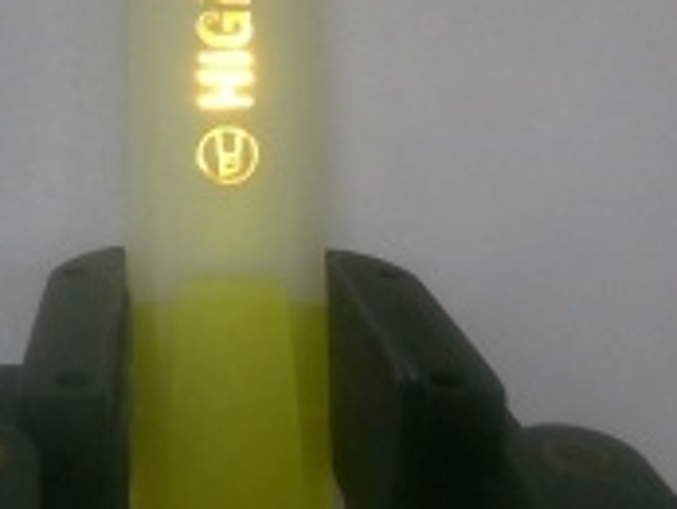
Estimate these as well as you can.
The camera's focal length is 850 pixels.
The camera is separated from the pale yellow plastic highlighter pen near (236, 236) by 8.7 centimetres.
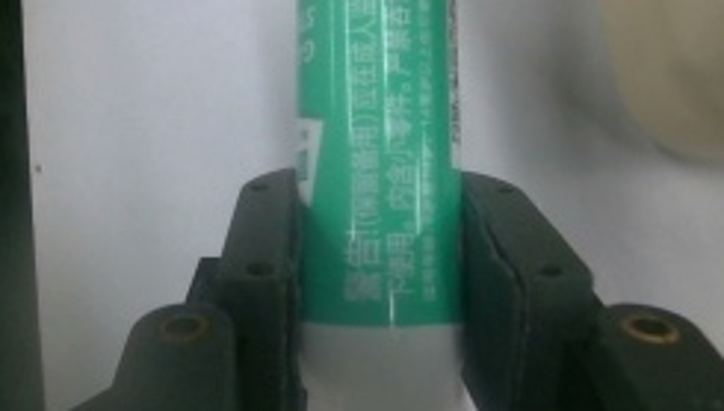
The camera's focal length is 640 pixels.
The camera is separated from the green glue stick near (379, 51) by 7.7 centimetres.
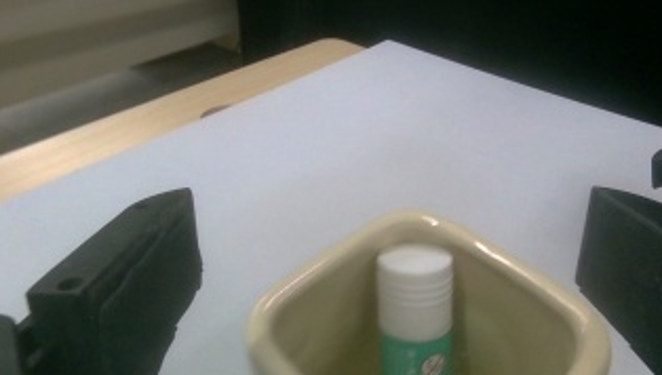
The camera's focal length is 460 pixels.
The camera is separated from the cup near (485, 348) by 16.5 centimetres.
